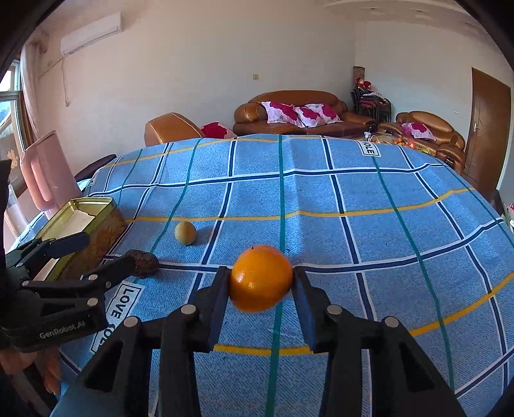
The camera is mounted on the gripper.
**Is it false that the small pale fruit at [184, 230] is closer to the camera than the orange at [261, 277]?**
yes

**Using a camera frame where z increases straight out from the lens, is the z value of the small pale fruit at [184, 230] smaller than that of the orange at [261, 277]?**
no

